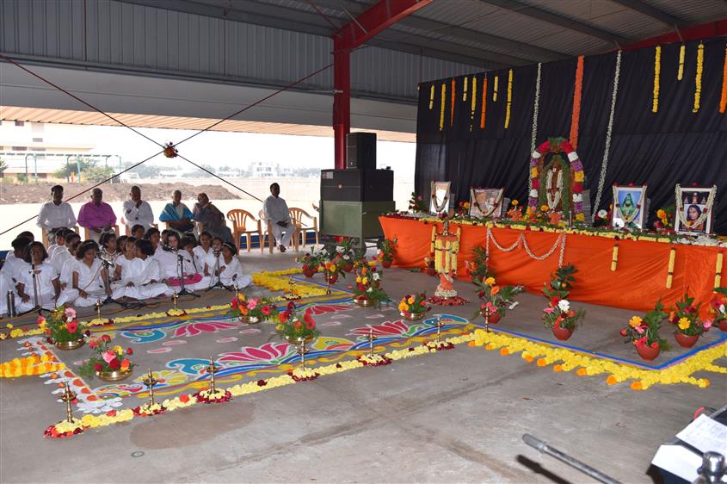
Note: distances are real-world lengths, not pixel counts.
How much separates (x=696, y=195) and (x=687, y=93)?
178cm

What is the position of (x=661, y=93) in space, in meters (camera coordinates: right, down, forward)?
(4.73, -2.36, 8.91)

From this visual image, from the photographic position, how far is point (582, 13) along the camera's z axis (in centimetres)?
1254

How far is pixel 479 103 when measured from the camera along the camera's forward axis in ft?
38.4

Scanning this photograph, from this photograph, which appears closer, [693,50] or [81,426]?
[81,426]

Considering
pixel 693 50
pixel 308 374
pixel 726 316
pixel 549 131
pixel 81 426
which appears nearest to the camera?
pixel 81 426

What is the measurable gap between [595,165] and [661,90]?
60.3 inches

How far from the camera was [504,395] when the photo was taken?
440cm

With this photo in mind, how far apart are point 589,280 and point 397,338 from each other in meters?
3.40

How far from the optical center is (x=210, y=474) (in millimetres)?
3178

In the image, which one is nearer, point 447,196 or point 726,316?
point 726,316

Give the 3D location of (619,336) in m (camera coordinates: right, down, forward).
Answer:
(2.81, 1.03, 6.14)

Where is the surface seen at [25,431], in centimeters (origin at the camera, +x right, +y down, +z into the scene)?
(-224, 126, 372)

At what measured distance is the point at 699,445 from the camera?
208cm

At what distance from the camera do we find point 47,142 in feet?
57.5

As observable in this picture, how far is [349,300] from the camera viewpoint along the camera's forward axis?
772 centimetres

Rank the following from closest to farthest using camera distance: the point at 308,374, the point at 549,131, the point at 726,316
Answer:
1. the point at 308,374
2. the point at 726,316
3. the point at 549,131

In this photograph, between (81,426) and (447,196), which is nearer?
(81,426)

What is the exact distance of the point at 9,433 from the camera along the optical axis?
370 centimetres

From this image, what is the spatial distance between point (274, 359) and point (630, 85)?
24.8 feet

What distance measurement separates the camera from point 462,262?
9523mm

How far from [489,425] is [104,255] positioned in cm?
564

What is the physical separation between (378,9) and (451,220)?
16.3ft
